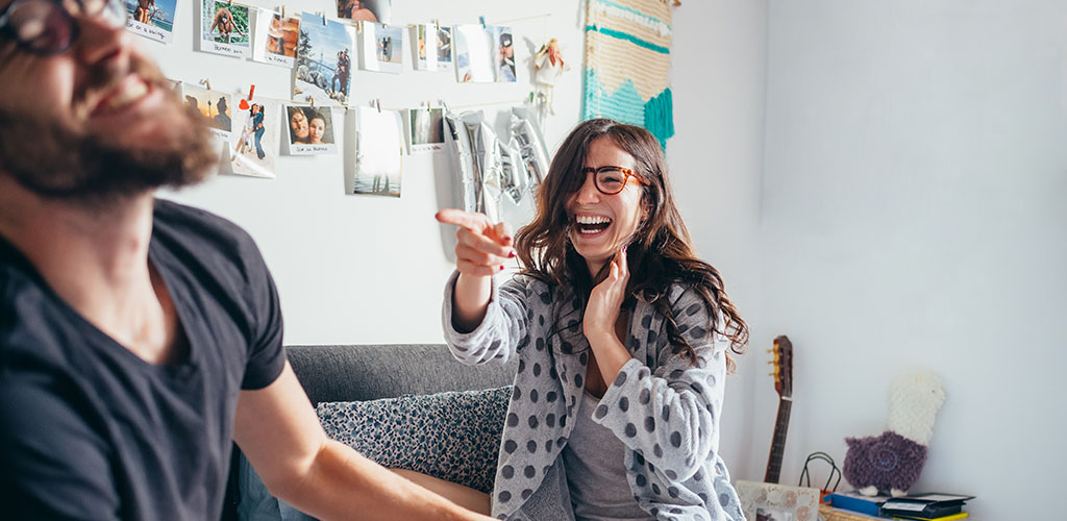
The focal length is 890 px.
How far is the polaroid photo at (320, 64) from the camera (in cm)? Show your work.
Endpoints: (330, 19), (319, 105)
Real size: about 22.2 cm
Apparent size = sqrt((330 - 319)^2 + (105 - 19)^2) = 87 px
Depth = focal length * real size / apparent size = 890 * 22.2 / 87 = 227.1 cm
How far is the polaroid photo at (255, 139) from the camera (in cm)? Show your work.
Endpoints: (257, 100), (251, 177)
Real size: about 18.7 cm
Apparent size = sqrt((257 - 251)^2 + (177 - 100)^2) = 77 px
Depth = focal length * real size / apparent size = 890 * 18.7 / 77 = 216.1 cm
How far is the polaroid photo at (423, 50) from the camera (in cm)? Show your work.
Endpoints: (422, 24), (426, 71)
Real size: about 13.3 cm
Apparent size = sqrt((426 - 422)^2 + (71 - 24)^2) = 47 px
Depth = focal length * real size / apparent size = 890 * 13.3 / 47 = 251.9 cm
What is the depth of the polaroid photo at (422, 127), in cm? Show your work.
Endpoints: (424, 107), (424, 151)
Real size: about 12.2 cm
Apparent size = 151 - 107 = 44 px
Depth = focal length * real size / apparent size = 890 * 12.2 / 44 = 246.8 cm
